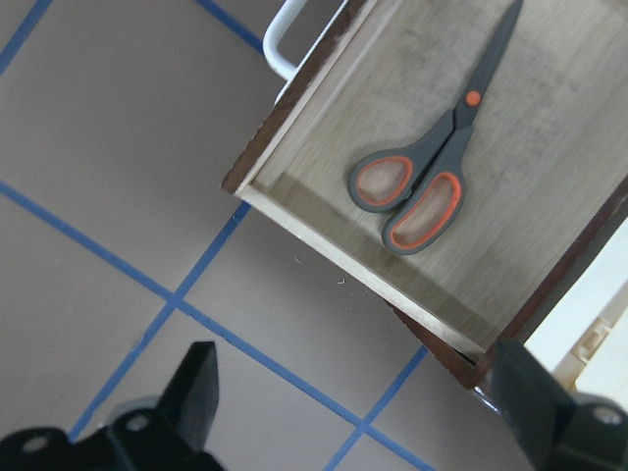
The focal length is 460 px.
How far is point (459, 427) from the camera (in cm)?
49.9
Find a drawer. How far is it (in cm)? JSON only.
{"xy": [391, 64], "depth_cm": 32.0}
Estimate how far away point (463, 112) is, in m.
0.318
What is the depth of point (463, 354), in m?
0.287
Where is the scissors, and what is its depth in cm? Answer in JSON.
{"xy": [419, 174], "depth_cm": 31.9}
